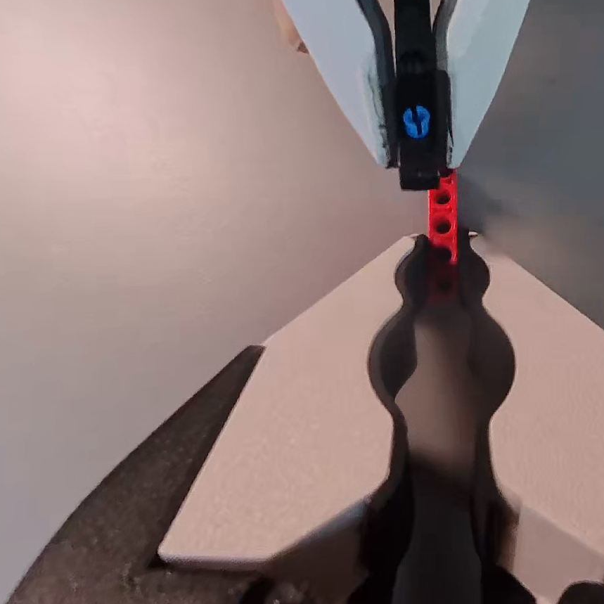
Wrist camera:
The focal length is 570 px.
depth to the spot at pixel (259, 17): 18.6 centimetres
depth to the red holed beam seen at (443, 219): 14.0 centimetres
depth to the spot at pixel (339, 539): 6.8 centimetres
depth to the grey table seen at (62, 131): 19.7 centimetres
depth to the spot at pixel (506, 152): 15.1 centimetres
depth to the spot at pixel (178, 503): 7.6 centimetres
